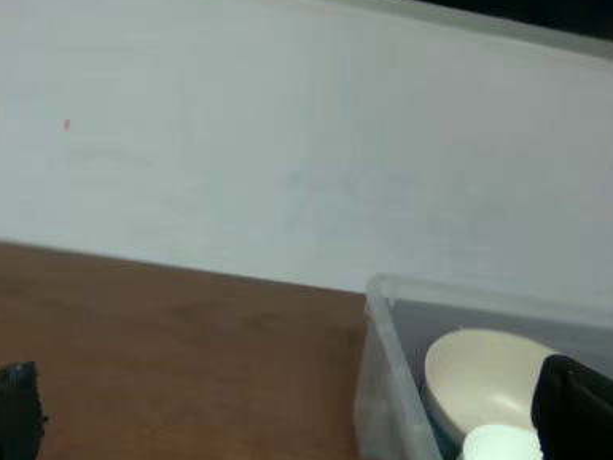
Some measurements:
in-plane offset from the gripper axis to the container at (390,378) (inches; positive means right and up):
3, -7
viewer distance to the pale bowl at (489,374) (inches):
18
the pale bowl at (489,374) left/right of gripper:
right
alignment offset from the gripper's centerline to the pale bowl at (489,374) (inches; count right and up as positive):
8, -11
